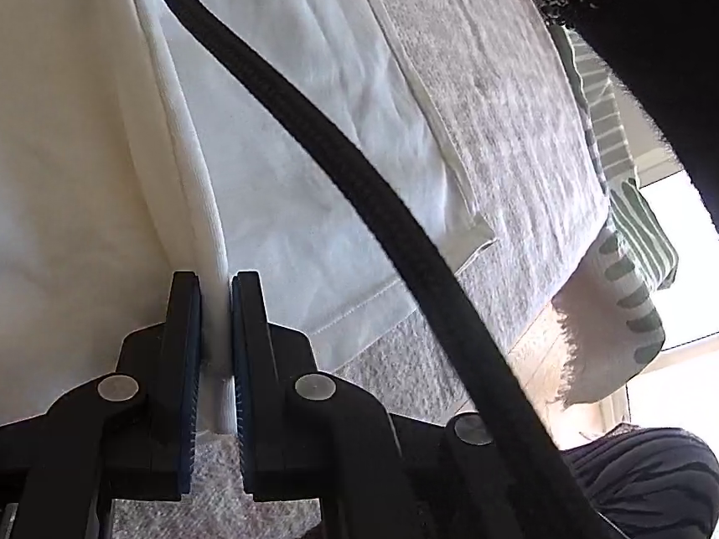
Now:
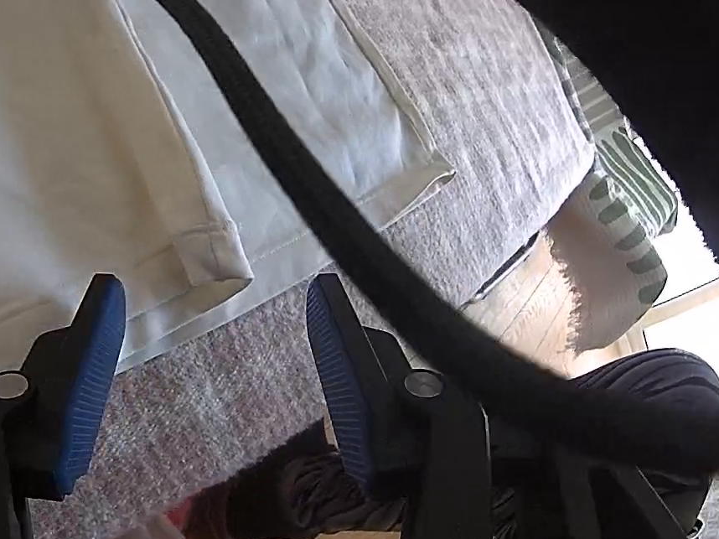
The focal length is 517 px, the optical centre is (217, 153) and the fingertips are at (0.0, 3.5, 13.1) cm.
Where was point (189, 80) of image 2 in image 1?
[235, 122]
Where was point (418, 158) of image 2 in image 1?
[461, 220]
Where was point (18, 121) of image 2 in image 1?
[24, 164]
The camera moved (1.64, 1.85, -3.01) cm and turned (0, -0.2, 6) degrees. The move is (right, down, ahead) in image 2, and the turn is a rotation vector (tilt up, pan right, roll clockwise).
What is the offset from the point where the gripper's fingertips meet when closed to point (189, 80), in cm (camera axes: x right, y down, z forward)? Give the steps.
Same point in image 1: (235, 122)
Lens distortion: small
Corrected for the turn = (235, 122) rotated by (0, 0.2, -6) degrees = (233, 120)
Parallax in x = 233 − 189 = 44 px
Pixels from centre = 233 − 217 = 16 px
Depth = (focal length × move right − pixels from centre × move ahead) / parallax = (517 × 1.64 − 16 × (-3.01)) / 44 = (847.88 − (-48.16)) / 44 = 896.04 / 44 = 20.4 cm
Right of the camera = (x − centre x) × depth / focal length = (189 − 217) × 20.4 / 517 = -1.1 cm
Down from the camera = (y − centre y) × depth / focal length = (80 − 153) × 20.4 / 517 = -2.9 cm
From the fingertips = (right, down, depth) − fingertips = (-1.1, -2.9, 20.4) − (0.0, 3.5, 13.1) = (-1.1, -6.4, 7.3) cm
Between the fingers? no
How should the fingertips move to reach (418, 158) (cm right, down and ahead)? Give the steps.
Same point in image 1: (461, 220)
Lens distortion: too large to triangulate
Estimated depth ≈ 27.0 cm
Right of the camera ≈ 11.1 cm
Down from the camera ≈ 0.3 cm
From the fingertips = (right, down, depth) − fingertips = (11.1, 0.3, 27.0) − (0.0, 3.5, 13.1) = (11.1, -3.2, 13.9) cm
Between the fingers? no
